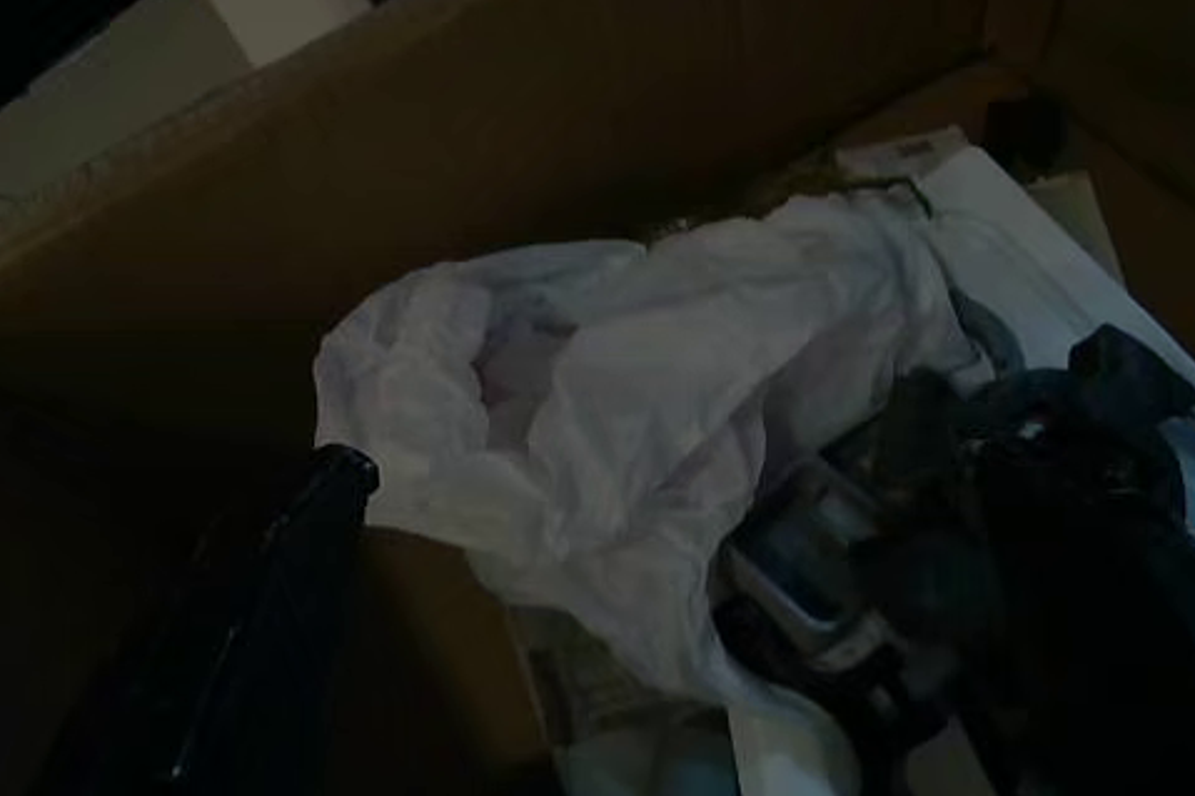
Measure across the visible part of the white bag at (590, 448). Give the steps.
True size ~ 15.1 cm
Endpoints: (491, 592), (751, 219)
Size in pixels = sqrt((751 - 491)**2 + (592 - 219)**2) = 455 px
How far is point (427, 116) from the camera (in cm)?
35.5
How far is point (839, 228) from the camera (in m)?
0.331
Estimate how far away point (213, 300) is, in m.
0.357
